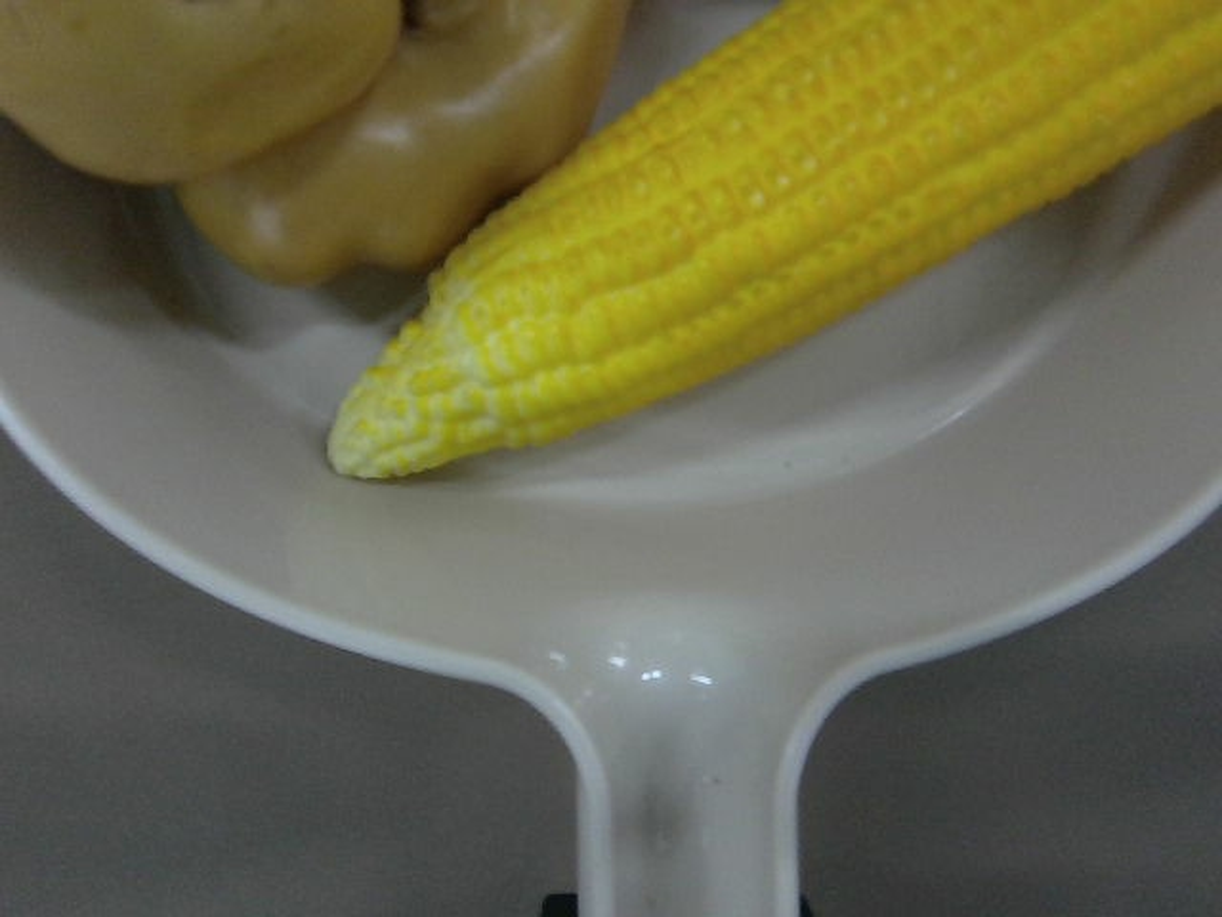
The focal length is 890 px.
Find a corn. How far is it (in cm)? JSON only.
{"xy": [850, 142], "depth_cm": 13.1}
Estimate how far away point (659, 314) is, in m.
0.14
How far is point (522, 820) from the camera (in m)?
0.19
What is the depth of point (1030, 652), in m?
0.20
